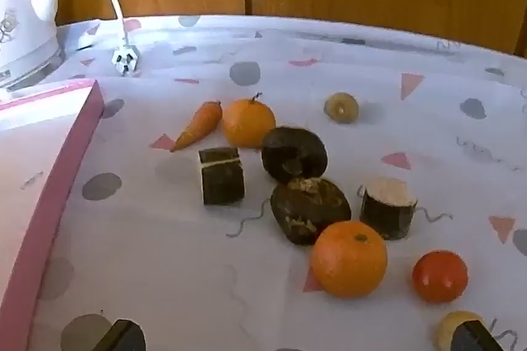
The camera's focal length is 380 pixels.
range to the orange at pixel (347, 260): 7.0 in.
breadth of the orange at pixel (347, 260): 1.5 in.
closest between the pink-rimmed tray and the white ceramic kettle: The pink-rimmed tray.
